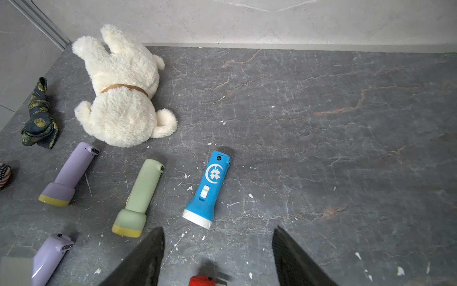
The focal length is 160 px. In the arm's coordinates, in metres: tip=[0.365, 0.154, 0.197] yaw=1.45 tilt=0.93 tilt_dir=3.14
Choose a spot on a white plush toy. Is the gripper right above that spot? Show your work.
White plush toy: pixel (121, 119)
Where the gripper would land: (238, 230)
Offset right in the picture ≈ -0.190 m
Offset up in the picture ≈ 0.158 m
Picture right, in the arm's axes = (cos(yaw), sin(yaw)) = (cos(1.45), sin(1.45)) = (0.121, 0.993)
Picture up, in the arm's axes = (-sin(yaw), cos(yaw)) = (-0.993, 0.121)
Move = offset right × picture right + offset up × picture up = -0.190 × (0.121, 0.993) + 0.158 × (-0.993, 0.121) = (-0.180, -0.170) m
Goal = tip + move = (0.365, 0.154) + (-0.180, -0.170) = (0.185, -0.016) m
Length of the move = √((-0.180)² + (-0.170)²) = 0.248 m
Lined up (within 0.02 m)? 0.248 ≥ 0.02, so no
